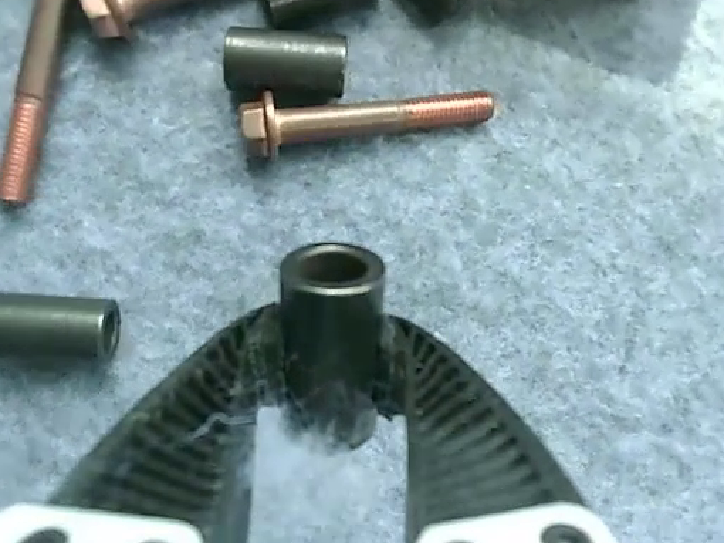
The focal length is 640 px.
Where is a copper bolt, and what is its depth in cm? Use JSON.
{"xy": [269, 127], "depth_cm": 17.5}
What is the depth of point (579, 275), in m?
0.197
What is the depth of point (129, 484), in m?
0.080
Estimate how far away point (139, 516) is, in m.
0.076
